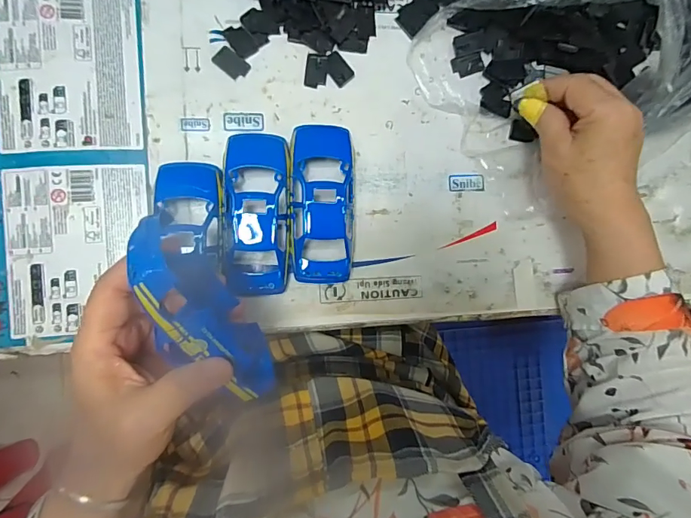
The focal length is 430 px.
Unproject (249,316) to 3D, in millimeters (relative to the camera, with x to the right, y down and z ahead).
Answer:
(-79, 47, 350)

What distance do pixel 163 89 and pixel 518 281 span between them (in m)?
0.349

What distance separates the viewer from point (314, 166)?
1.206ft

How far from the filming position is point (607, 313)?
12.36 inches

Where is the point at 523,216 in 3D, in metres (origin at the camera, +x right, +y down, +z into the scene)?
(0.162, -0.039, 0.388)

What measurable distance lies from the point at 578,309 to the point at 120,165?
0.387 meters

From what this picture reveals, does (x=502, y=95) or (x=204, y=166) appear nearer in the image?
(x=204, y=166)

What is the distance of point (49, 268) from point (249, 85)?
0.716ft

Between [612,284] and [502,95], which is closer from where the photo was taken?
[612,284]

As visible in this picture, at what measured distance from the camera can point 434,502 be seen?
20.8 centimetres

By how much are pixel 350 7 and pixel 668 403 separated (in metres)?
0.386

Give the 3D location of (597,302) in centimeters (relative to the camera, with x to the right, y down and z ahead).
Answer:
(19.1, 3.3, 32.1)

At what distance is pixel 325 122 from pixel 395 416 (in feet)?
0.810

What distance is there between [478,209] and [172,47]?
0.296 metres

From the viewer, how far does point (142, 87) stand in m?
0.349

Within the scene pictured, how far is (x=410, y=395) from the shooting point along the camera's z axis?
28.8cm

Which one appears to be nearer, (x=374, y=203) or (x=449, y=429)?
(x=449, y=429)

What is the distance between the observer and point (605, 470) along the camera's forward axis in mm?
240

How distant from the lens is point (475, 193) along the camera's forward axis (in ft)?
1.262

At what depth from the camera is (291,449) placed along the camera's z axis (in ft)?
0.851

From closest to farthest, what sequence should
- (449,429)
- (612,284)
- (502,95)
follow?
(449,429), (612,284), (502,95)

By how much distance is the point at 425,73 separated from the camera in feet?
1.249

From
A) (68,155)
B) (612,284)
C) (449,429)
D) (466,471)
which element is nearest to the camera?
(466,471)
